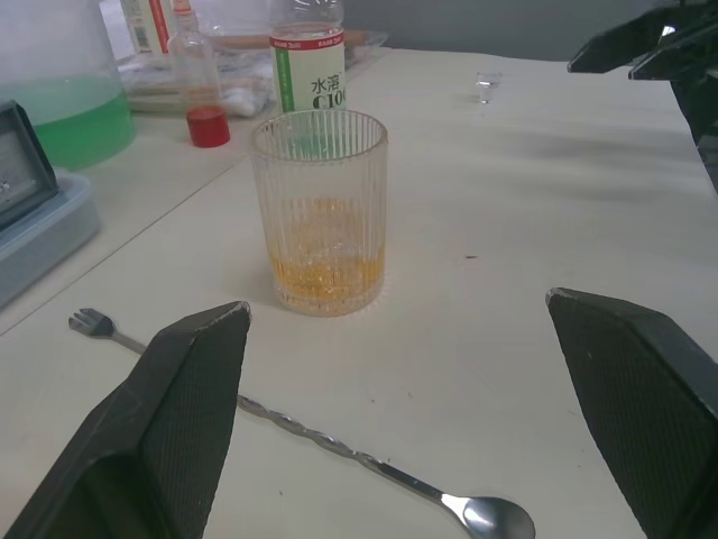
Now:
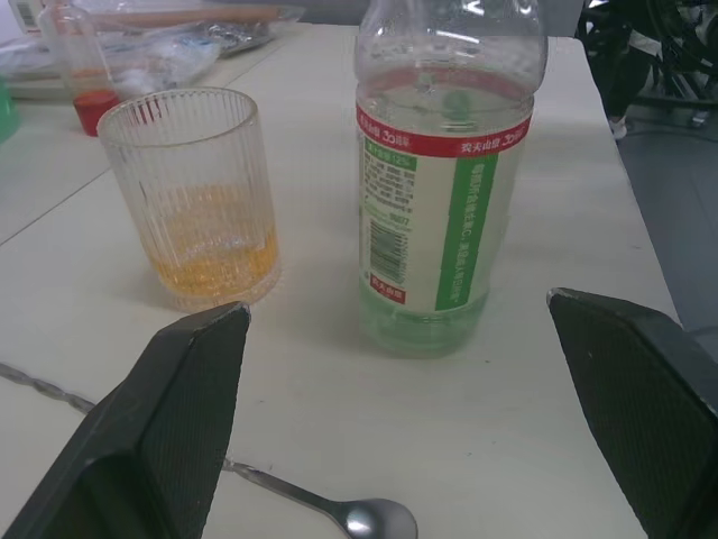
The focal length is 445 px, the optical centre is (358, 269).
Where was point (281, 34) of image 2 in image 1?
[365, 57]
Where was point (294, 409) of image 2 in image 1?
[407, 408]
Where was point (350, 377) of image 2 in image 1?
[458, 384]
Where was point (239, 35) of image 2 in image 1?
hidden
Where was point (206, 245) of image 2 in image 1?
[329, 252]
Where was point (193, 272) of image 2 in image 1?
[313, 276]
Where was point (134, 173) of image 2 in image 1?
[278, 184]
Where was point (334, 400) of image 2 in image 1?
[445, 404]
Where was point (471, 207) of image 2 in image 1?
moved
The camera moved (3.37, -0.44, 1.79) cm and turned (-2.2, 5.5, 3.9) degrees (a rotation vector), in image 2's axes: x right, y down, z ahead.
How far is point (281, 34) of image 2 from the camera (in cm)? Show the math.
In image 1: (365, 57)
Lens distortion: small
With the camera's turn undone = (365, 57) rotated by (2.2, -5.5, -3.9) degrees = (307, 36)
Parallax in x = 307 − 281 = 26 px
Pixels from centre = 307 − 358 = -51 px
Depth = (focal length × move right − pixels from centre × move ahead) ÷ parallax = (445 × 3.37 − (-51) × 1.79) ÷ 26 = (1499.65 − (-91.29)) ÷ 26 = 1590.94 ÷ 26 = 61.2 cm
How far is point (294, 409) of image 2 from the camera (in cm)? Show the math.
In image 1: (407, 408)
Lens distortion: small
With the camera's turn undone = (407, 408) rotated by (2.2, -5.5, -3.9) degrees = (372, 386)
Parallax in x = 372 − 294 = 78 px
Pixels from centre = 372 − 358 = 14 px
Depth = (focal length × move right − pixels from centre × move ahead) ÷ parallax = (445 × 3.37 − 14 × 1.79) ÷ 78 = (1499.65 − 25.06) ÷ 78 = 1474.59 ÷ 78 = 18.9 cm
